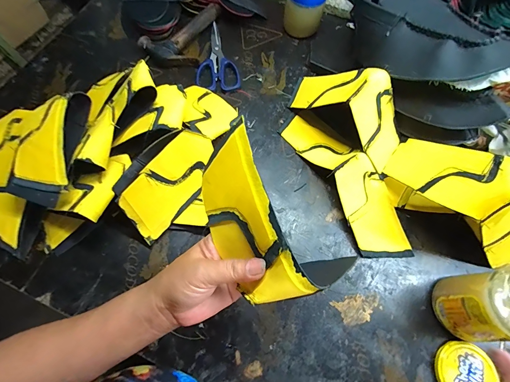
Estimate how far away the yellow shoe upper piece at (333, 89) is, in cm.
45.3
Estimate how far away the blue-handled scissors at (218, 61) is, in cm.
55.5
